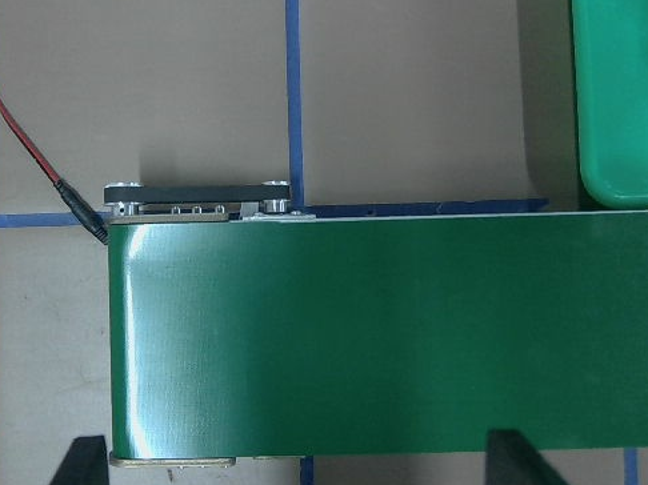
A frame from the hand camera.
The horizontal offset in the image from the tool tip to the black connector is 5.1 in to the left.
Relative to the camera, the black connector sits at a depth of 18.2 in.
